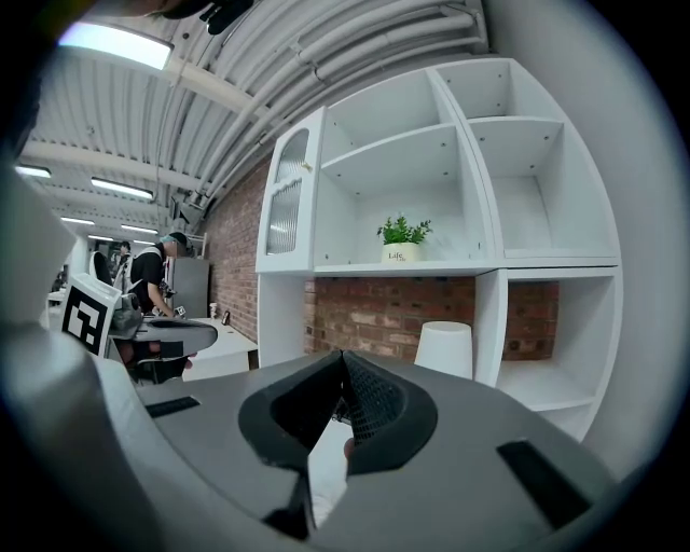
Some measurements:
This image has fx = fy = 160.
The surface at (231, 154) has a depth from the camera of 1302 mm.
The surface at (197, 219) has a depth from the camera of 2882 mm.
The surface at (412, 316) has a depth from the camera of 561 mm.
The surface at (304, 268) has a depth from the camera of 421 mm.
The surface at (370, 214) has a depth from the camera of 610 mm.
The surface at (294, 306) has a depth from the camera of 721 mm.
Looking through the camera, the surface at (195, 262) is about 1826 mm away.
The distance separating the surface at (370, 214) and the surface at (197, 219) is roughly 4239 mm.
